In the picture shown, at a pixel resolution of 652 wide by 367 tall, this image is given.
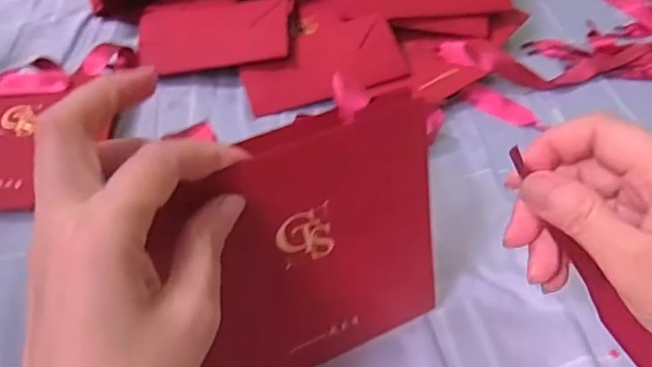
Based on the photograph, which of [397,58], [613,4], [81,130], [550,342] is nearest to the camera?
[81,130]

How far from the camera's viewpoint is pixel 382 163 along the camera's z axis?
267mm

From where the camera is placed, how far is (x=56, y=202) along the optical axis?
0.19m

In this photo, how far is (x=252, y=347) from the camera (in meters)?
0.28

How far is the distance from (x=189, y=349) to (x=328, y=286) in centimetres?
11.1

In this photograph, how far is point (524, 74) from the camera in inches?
19.30

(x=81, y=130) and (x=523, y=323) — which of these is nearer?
(x=81, y=130)

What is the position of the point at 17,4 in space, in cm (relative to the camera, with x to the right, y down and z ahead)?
(-32.5, -18.8, 62.0)

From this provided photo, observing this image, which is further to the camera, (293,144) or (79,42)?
(79,42)

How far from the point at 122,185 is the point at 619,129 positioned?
0.19 m

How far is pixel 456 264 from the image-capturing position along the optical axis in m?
0.36

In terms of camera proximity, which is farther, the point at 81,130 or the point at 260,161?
the point at 260,161

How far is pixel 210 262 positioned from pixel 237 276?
0.155 ft

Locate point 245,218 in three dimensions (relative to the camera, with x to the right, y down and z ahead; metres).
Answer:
(-0.035, 0.015, 0.245)

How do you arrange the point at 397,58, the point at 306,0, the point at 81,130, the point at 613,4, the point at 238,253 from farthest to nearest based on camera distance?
1. the point at 613,4
2. the point at 306,0
3. the point at 397,58
4. the point at 238,253
5. the point at 81,130

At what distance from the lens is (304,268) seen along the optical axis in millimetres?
274

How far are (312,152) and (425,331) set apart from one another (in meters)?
0.14

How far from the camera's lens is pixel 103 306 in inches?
6.89

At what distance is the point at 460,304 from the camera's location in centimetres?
33.5

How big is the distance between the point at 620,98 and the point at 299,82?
283 millimetres

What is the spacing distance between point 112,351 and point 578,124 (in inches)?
7.48

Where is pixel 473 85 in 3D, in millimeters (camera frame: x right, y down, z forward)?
(130, -86, 488)

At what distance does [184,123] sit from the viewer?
47.9cm
